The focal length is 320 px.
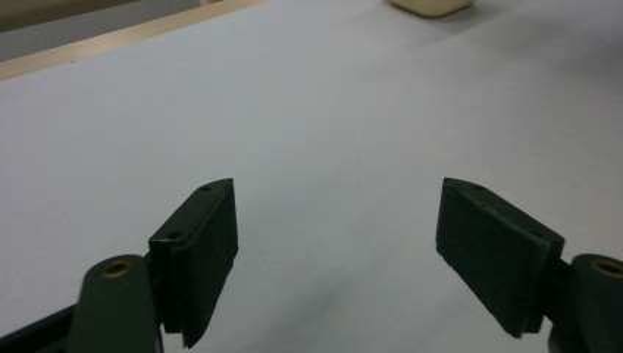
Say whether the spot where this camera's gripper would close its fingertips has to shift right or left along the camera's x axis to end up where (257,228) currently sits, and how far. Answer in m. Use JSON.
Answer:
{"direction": "left", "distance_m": 0.037}

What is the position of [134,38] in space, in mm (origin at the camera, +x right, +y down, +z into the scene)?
(-197, -154, 353)

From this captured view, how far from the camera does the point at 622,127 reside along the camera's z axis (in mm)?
209

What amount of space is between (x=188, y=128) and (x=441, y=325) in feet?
0.621

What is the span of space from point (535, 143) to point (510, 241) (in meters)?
0.165

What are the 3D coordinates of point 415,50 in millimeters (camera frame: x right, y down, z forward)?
(92, -112, 283)

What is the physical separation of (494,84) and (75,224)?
11.61 inches

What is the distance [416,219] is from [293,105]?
0.122 meters

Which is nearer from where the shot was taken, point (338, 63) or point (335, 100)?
point (335, 100)

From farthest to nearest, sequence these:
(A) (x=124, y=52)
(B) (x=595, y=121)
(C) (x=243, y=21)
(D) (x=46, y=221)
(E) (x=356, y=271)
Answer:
(C) (x=243, y=21)
(A) (x=124, y=52)
(B) (x=595, y=121)
(D) (x=46, y=221)
(E) (x=356, y=271)

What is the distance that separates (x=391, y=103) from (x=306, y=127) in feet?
0.218

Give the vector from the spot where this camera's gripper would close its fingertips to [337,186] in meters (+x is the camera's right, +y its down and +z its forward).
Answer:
(0.005, -0.002, 0.068)

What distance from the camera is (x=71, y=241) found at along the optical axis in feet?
0.530

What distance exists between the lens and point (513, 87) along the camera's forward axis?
242 mm

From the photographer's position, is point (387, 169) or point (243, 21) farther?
point (243, 21)

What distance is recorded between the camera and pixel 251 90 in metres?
0.248

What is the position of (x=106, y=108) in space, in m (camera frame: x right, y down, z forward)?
(-0.154, -0.051, 0.237)

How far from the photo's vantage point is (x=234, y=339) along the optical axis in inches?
5.09

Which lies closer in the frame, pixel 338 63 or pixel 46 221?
pixel 46 221

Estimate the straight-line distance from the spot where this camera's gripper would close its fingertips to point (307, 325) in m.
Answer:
0.059

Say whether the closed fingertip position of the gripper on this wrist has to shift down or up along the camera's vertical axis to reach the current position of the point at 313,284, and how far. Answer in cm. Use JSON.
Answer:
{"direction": "down", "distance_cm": 4.1}

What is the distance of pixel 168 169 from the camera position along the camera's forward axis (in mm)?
194

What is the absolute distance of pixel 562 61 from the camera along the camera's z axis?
0.872 feet

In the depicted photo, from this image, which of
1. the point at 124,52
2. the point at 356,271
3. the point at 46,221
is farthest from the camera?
the point at 124,52

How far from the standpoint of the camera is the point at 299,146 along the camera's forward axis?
0.205m

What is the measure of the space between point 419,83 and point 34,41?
182.1 centimetres

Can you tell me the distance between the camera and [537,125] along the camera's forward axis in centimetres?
21.3
